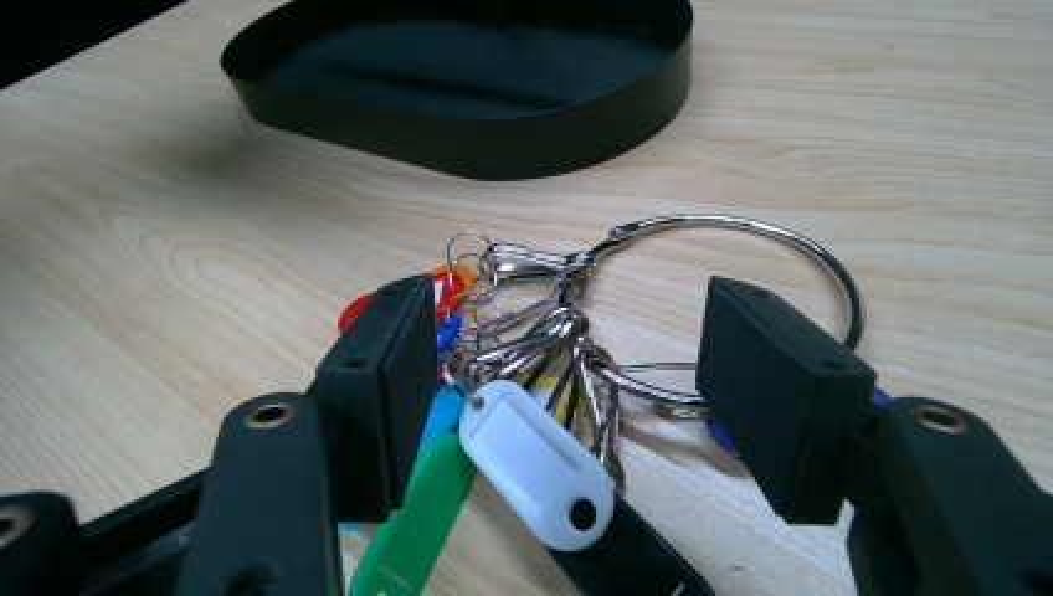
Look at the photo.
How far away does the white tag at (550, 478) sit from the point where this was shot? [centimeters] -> 12.1 centimeters
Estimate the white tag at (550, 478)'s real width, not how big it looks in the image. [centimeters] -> 2.0 centimeters
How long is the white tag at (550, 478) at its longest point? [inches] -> 1.6 inches
